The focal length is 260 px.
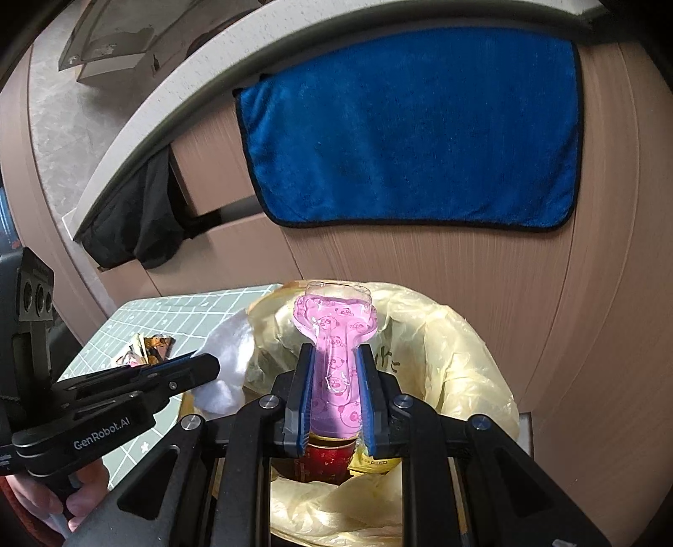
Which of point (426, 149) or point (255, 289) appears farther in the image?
point (255, 289)

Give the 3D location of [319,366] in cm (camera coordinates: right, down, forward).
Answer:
(-0.7, 3.6, 11.1)

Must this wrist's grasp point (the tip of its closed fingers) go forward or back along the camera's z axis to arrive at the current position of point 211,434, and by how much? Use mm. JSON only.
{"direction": "back", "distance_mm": 65}

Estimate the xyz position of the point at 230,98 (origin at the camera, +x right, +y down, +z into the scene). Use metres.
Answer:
(-0.123, -0.219, 0.228)

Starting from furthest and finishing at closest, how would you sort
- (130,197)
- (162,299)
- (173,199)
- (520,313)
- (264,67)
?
(162,299), (130,197), (173,199), (520,313), (264,67)

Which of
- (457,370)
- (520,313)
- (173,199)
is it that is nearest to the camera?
(457,370)

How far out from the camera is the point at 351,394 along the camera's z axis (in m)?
0.100

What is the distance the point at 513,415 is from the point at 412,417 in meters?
0.109

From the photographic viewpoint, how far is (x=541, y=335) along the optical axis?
286mm

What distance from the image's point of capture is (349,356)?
0.379 ft

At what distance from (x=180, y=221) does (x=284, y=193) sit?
0.182 m

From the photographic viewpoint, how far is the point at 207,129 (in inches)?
10.14

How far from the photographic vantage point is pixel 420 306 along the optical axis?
22.0cm

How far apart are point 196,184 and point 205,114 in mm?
107

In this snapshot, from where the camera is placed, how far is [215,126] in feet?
0.829

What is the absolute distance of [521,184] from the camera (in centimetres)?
19.0

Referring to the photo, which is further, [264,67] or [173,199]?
[173,199]

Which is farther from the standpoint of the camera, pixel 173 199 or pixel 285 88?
pixel 173 199

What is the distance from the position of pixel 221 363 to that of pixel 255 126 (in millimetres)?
238

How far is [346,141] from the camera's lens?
0.225m

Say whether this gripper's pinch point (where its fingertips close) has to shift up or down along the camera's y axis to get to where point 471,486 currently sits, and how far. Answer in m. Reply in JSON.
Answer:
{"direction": "down", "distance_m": 0.018}

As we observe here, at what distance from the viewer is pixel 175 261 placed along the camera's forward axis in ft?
1.430

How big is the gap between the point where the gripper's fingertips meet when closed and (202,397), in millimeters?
95

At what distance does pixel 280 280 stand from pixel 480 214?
0.916 feet

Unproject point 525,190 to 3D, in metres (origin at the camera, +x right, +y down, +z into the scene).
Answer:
(0.187, -0.093, 0.192)

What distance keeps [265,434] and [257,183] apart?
0.271 meters

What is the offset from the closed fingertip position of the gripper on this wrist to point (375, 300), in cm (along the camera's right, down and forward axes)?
(3.7, -2.2, 12.0)
